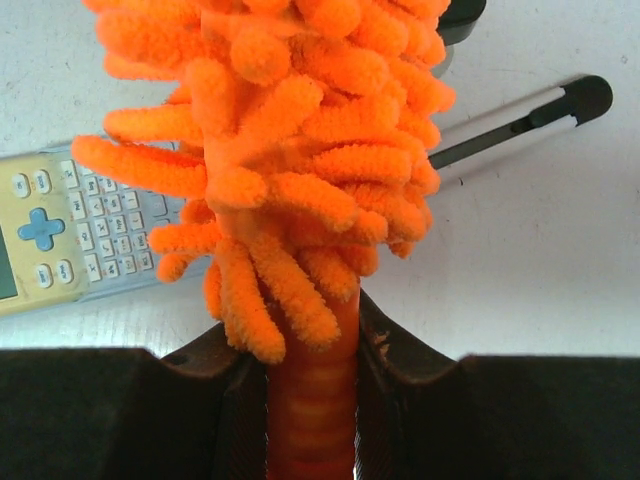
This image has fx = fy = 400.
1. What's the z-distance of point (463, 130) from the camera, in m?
0.236 m.
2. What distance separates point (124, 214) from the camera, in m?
0.204 m.
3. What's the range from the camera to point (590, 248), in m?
0.259 m.
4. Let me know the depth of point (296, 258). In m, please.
0.087 m.
